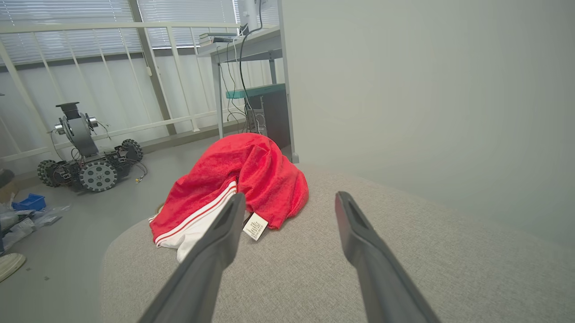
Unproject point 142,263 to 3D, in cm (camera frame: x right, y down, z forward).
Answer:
(-19.9, 14.3, 30.5)

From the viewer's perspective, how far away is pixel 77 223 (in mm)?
1440

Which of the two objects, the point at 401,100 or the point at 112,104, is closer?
the point at 401,100

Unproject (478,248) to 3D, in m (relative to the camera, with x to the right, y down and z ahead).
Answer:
(0.233, 0.107, 0.261)

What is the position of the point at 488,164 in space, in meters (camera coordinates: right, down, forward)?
(0.463, 0.010, 0.494)

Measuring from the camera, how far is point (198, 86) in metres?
2.722

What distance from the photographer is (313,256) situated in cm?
26.7

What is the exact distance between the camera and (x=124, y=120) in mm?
2363

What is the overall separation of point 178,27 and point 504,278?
9.935 ft

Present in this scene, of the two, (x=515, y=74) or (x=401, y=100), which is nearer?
(x=515, y=74)

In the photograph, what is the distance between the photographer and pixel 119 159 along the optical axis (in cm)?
201.7

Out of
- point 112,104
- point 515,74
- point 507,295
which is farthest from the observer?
point 112,104

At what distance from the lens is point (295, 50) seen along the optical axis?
2.753 ft

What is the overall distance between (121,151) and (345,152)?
7.153ft

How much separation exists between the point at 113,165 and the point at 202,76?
1.422 metres

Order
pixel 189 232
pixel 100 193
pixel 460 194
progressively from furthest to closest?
pixel 100 193
pixel 460 194
pixel 189 232

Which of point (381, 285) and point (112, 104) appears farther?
point (112, 104)

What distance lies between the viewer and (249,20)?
985mm

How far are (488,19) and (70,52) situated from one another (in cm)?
287.8

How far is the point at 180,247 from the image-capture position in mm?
289

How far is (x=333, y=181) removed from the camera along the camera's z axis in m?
0.465

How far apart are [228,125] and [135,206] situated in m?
1.083

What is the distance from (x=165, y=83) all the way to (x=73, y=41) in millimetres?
839
